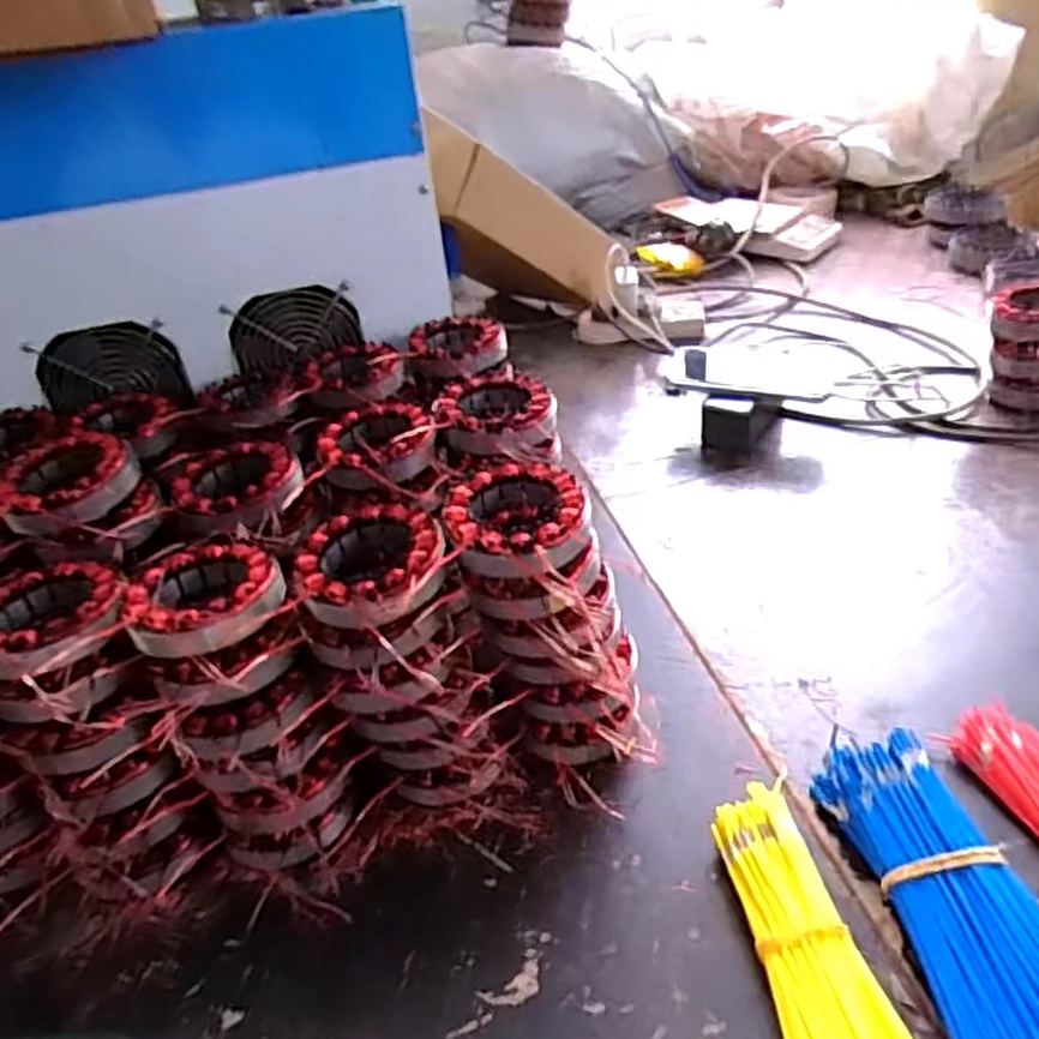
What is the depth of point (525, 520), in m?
0.490
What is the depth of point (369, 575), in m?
0.466
